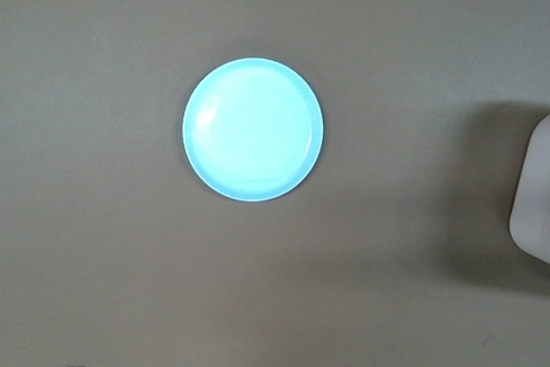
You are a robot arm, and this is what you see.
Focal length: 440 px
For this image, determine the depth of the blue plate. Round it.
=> roughly 58 cm
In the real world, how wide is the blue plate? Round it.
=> roughly 18 cm
